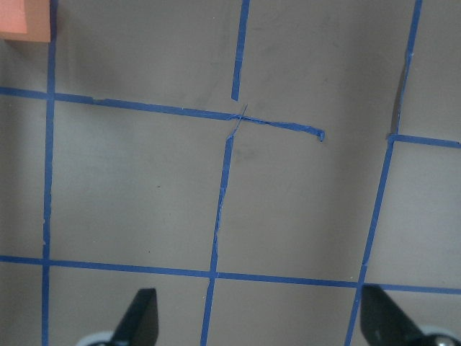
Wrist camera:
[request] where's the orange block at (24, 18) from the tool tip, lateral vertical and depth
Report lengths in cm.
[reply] 24.6 cm left; 20.9 cm up; 23.1 cm forward
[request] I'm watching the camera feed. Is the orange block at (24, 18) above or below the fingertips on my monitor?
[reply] above
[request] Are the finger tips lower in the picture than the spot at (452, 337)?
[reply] no
